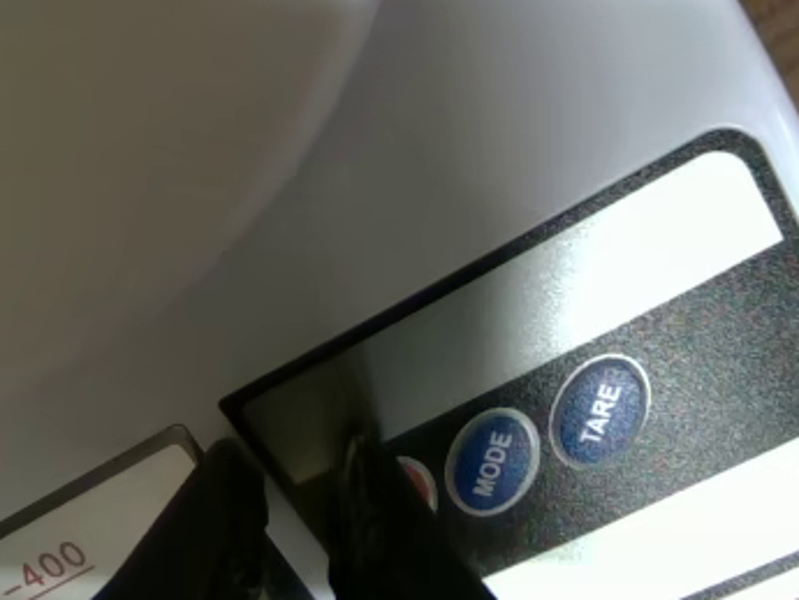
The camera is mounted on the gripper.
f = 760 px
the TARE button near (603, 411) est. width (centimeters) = 1.4
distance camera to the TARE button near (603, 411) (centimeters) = 9.0
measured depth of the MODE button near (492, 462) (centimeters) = 9.3
